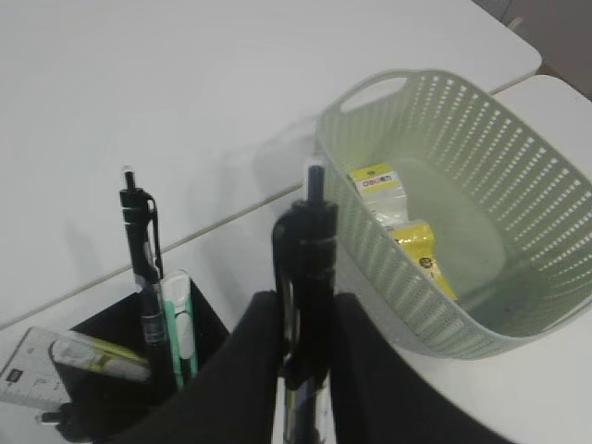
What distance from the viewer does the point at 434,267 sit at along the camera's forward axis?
0.37 m

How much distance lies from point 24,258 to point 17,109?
167mm

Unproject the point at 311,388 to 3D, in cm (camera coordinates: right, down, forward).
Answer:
(0.4, 4.5, 11.3)

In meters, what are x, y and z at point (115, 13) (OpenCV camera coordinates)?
(-0.211, -0.224, 0.534)

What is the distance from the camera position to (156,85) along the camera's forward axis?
18.66 inches

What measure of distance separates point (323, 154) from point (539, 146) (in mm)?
167

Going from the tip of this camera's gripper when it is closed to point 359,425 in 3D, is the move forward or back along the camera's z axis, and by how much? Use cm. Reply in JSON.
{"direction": "back", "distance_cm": 4.6}

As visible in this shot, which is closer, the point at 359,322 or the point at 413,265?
the point at 359,322

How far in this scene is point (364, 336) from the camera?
0.09m

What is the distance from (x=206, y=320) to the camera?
0.24m

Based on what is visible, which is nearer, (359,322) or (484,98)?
(359,322)

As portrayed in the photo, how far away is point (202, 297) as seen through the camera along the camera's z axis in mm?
242

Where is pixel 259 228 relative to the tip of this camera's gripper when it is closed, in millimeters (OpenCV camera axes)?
(-34, -12, 267)

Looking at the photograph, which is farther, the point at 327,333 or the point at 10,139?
the point at 10,139

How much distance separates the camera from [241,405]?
0.07 metres

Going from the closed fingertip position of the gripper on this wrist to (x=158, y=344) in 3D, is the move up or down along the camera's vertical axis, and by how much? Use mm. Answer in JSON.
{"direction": "down", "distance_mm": 42}

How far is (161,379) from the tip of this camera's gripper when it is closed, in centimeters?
16.3

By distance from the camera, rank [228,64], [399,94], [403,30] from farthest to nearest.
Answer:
[403,30] > [228,64] > [399,94]

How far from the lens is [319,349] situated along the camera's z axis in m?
0.11

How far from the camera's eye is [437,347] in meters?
0.32

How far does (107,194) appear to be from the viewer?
15.49 inches

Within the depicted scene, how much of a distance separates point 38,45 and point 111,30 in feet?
0.25

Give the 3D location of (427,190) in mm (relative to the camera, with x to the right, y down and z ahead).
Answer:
(122, -15, 424)

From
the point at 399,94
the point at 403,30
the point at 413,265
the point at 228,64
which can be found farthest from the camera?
the point at 403,30

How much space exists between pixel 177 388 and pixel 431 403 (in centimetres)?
21.5

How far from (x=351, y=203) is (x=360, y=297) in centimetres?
9.0
